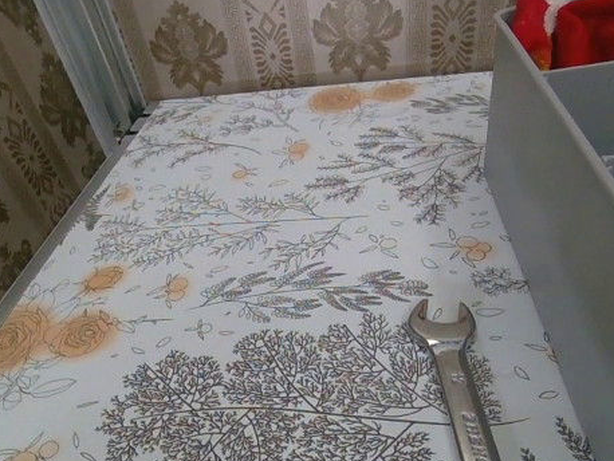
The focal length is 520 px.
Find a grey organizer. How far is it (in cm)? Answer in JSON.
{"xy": [593, 153], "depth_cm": 14.8}
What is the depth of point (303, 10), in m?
0.399
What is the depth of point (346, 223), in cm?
27.6
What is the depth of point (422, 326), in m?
0.216
